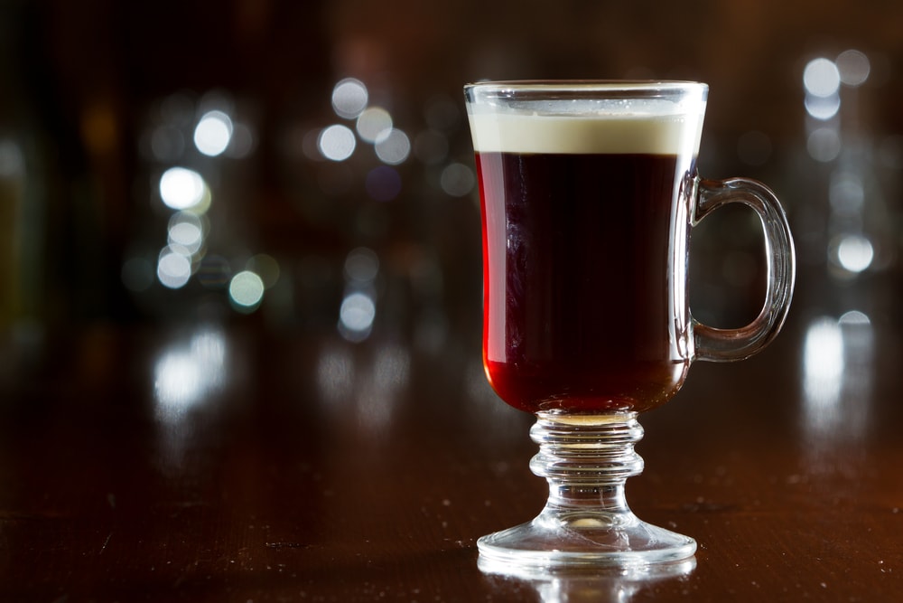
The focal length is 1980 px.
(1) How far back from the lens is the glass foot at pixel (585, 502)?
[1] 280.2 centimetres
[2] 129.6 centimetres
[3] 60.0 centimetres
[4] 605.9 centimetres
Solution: [3]
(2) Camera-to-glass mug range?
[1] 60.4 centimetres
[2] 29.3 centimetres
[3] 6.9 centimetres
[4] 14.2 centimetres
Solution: [1]
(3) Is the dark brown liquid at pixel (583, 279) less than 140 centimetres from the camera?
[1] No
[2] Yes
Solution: [2]
